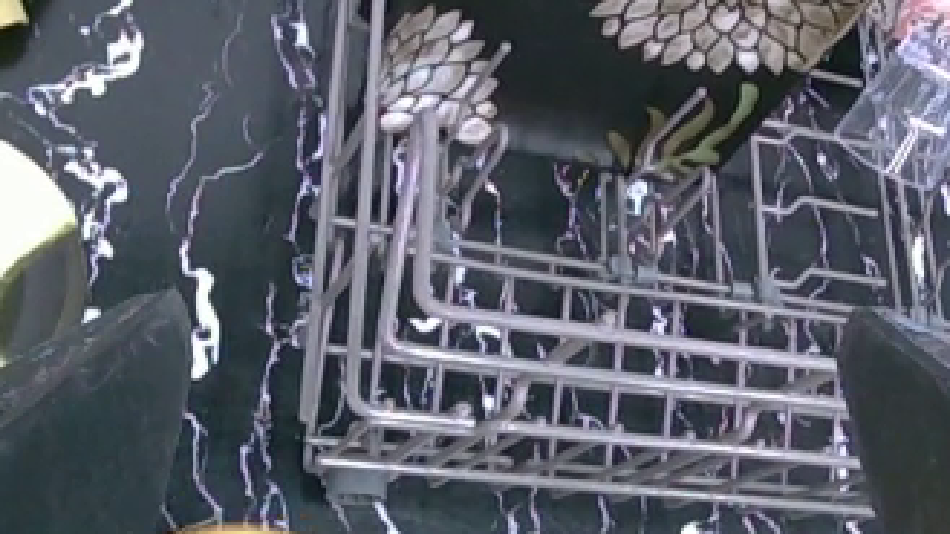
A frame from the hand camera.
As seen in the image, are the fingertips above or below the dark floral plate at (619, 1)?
In the image, the fingertips are below the dark floral plate at (619, 1).
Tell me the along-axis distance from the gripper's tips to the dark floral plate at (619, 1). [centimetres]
30.5 centimeters along the approach axis.
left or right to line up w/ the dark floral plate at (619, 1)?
The answer is right.
